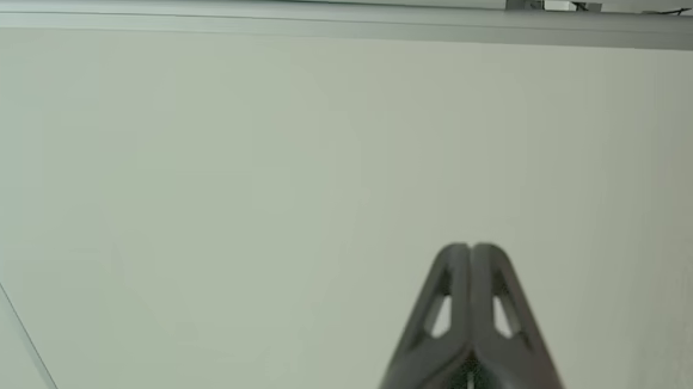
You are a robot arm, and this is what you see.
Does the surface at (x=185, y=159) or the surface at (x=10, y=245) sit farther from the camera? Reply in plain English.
Between the surface at (x=185, y=159) and the surface at (x=10, y=245), the one lying at greater depth is the surface at (x=10, y=245).
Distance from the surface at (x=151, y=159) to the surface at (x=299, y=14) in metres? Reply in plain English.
The surface at (x=151, y=159) lies at a distance from the surface at (x=299, y=14) of about 0.292 meters.
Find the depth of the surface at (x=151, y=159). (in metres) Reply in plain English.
The distance from the camera to the surface at (x=151, y=159) is 0.842 meters.
